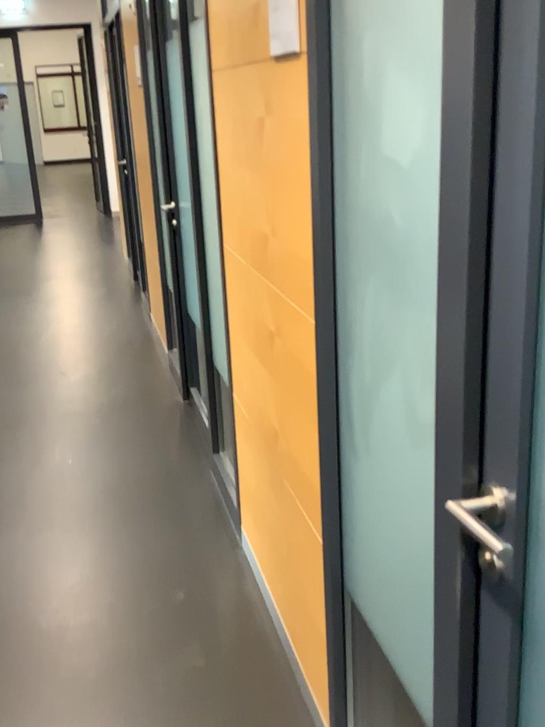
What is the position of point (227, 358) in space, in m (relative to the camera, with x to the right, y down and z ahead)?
(-0.14, -0.02, 2.68)

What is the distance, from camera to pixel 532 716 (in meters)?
1.08

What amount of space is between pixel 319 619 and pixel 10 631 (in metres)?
1.04

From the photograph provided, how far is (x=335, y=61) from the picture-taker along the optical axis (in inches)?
55.6

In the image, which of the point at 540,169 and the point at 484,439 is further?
the point at 484,439

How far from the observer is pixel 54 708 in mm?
2193

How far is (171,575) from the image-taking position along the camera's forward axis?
2788 mm

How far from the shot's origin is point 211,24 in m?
2.30

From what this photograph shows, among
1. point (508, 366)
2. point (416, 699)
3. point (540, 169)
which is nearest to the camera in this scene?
point (540, 169)

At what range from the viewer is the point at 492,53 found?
3.10 feet

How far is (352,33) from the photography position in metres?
1.34

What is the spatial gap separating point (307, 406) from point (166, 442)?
2092mm

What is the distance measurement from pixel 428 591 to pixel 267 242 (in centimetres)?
101

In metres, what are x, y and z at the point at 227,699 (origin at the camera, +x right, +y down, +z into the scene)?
(-0.12, 0.88, 2.20)

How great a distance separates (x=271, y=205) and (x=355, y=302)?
20.7 inches

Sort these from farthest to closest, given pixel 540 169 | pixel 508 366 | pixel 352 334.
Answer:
1. pixel 352 334
2. pixel 508 366
3. pixel 540 169

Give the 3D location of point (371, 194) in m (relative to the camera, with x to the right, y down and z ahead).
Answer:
(0.16, -0.27, 1.38)

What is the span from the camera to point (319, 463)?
1835mm

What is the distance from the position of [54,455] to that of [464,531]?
2934 millimetres

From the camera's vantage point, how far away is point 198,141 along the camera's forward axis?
292cm

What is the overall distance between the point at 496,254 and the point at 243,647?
5.68 ft

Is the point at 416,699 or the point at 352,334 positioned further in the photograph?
the point at 352,334

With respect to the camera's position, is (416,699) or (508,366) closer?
(508,366)
